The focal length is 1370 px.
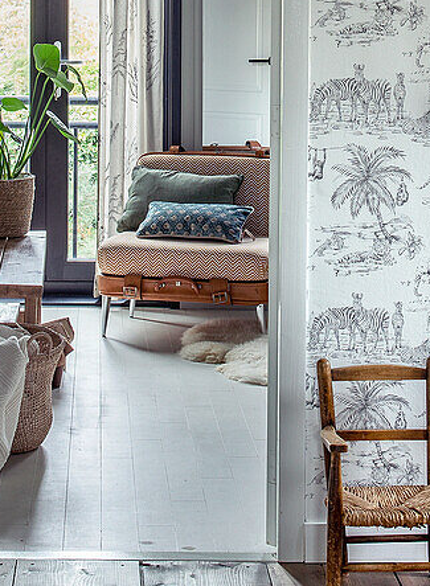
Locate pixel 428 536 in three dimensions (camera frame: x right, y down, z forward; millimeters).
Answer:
(539, 614, 3496)

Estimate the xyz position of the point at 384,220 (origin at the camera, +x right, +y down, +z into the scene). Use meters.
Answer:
(0.45, -0.19, 3.61)

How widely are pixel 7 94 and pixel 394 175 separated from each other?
436cm

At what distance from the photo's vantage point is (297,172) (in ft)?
11.8

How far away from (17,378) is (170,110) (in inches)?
130

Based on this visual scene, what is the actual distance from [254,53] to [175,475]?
10.8ft

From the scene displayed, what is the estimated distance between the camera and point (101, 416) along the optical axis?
5222mm

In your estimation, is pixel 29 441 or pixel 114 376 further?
pixel 114 376

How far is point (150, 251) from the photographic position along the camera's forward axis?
6.43 m

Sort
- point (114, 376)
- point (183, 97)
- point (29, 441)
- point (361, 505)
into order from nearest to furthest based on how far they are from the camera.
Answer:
point (361, 505)
point (29, 441)
point (114, 376)
point (183, 97)

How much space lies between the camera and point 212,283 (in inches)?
253

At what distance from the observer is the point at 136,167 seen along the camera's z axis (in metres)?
7.07

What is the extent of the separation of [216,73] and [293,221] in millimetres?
3796

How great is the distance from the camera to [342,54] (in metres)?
3.55

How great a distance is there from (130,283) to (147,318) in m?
0.65

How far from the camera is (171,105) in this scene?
7.42 meters

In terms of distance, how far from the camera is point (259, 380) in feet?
19.0

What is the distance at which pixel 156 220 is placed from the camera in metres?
6.62

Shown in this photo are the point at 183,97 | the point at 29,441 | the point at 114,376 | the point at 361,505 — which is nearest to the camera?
the point at 361,505

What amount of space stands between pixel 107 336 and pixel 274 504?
9.86ft

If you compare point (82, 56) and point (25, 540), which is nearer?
point (25, 540)

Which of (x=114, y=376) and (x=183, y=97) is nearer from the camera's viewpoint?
(x=114, y=376)

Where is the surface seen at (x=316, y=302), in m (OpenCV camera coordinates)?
(0.27, 0.02, 3.64)
